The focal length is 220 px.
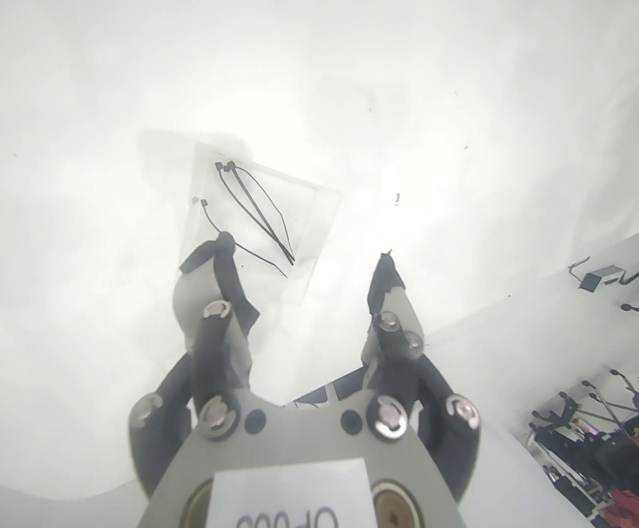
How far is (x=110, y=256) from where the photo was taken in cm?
15.9

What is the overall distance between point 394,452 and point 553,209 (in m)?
0.377

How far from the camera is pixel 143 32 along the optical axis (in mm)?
120

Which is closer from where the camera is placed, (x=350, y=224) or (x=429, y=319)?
(x=350, y=224)

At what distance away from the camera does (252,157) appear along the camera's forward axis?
0.163 m

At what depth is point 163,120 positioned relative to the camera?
0.453 ft

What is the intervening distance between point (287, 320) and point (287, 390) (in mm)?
112

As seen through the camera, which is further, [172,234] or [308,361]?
[308,361]

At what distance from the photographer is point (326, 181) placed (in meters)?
0.189

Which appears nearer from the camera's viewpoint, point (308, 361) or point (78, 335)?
point (78, 335)

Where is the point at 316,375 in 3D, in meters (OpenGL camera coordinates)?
(-0.005, -0.144, -0.290)

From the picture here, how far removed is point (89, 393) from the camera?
7.89 inches

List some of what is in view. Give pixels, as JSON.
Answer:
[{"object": "lone zip tie", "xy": [204, 203]}, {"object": "clear plastic sheet", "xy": [310, 225]}]

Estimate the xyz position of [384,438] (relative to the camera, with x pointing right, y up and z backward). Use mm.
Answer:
(16, -43, -56)

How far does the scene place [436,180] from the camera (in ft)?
0.731

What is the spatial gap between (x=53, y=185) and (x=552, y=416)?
4505mm

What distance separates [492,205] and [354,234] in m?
0.166

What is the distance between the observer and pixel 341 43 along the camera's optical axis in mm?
153
